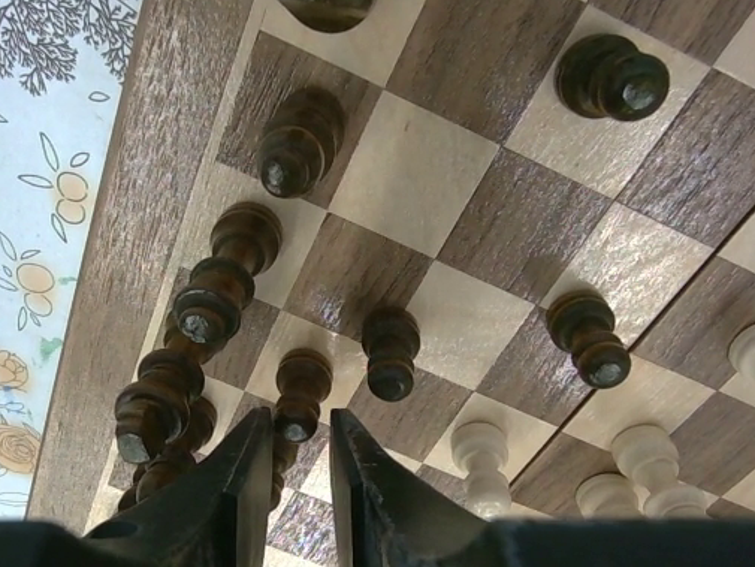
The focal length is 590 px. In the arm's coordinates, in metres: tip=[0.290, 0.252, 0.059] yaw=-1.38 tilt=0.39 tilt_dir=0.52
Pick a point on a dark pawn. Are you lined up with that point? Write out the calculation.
Dark pawn: pixel (582, 320)
Where the gripper would land: (296, 425)
Gap right in the picture ~ 0.067 m
Gap up in the picture ~ 0.027 m
Picture right, in the arm's axes = (cos(yaw), sin(yaw)) = (cos(-1.38), sin(-1.38)) = (0.190, -0.982)
Picture up, in the arm's axes = (-sin(yaw), cos(yaw)) = (0.982, 0.190)
Move = gap right * picture right + gap up * picture up = 0.067 * (0.190, -0.982) + 0.027 * (0.982, 0.190) = (0.039, -0.061) m
Goal = tip + move = (0.290, 0.252) + (0.039, -0.061) = (0.329, 0.191) m
Distance to move = sqrt(0.039**2 + (-0.061)**2) = 0.072 m
Lined up (within 0.02 m)? 0.072 >= 0.02, so no
